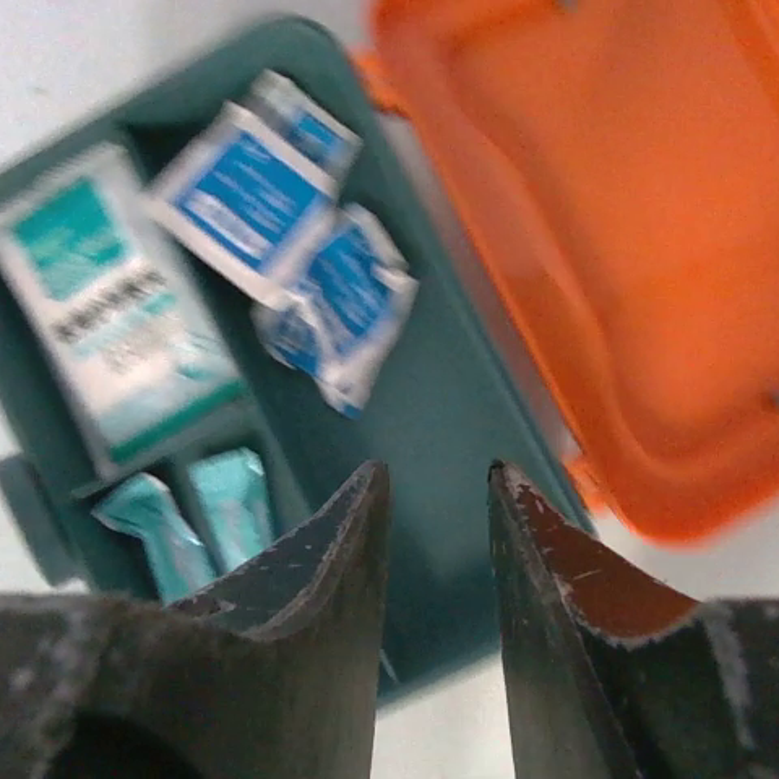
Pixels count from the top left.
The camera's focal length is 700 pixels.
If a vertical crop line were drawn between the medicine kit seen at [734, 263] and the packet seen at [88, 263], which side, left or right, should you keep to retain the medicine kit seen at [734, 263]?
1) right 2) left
1
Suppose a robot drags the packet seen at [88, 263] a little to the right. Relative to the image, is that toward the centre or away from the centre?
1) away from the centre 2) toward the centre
2
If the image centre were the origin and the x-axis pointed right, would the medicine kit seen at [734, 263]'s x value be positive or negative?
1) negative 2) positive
2
